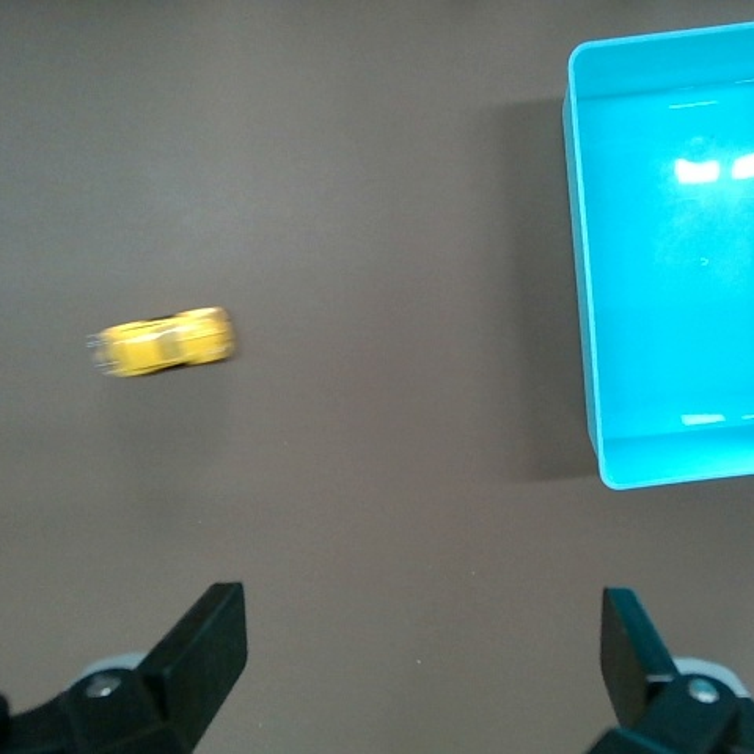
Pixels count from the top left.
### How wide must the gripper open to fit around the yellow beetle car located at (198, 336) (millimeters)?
43

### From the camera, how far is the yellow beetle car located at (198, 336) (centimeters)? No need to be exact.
53

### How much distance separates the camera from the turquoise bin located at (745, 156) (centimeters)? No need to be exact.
52

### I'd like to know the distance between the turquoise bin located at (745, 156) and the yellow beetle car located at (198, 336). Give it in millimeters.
499

